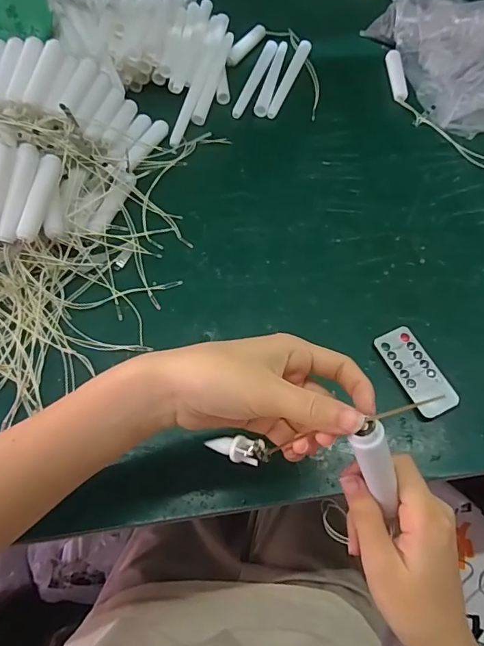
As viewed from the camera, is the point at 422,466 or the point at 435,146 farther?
the point at 435,146

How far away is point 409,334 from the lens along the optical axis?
1.378 ft

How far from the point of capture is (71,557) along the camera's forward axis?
3.205 feet

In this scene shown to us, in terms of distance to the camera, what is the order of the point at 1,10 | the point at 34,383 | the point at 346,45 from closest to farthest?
the point at 34,383 → the point at 1,10 → the point at 346,45

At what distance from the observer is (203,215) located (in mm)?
506

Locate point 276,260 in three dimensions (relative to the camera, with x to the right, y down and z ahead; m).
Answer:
(0.037, -0.066, 0.475)

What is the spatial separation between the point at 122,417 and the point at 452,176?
1.544 feet

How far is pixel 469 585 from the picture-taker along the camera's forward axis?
58.9 cm

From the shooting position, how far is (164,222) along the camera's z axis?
1.624 feet

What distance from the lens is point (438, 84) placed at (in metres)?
0.592

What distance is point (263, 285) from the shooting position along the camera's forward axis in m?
0.458

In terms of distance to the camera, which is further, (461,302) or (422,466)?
(461,302)

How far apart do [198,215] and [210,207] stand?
0.70 inches

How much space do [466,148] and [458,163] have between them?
0.028 meters

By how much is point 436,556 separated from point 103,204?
0.437 meters

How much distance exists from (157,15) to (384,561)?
2.190 ft

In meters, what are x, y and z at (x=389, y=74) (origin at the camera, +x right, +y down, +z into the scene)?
(0.204, -0.344, 0.610)

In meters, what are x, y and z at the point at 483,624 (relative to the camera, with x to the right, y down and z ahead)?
(0.295, 0.367, 0.552)

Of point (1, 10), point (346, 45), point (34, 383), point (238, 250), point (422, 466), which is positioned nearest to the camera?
point (422, 466)

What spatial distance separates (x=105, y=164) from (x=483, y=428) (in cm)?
45.4

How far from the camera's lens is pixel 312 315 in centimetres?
44.0

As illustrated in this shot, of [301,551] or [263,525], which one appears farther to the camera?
[263,525]

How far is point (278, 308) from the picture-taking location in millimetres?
444
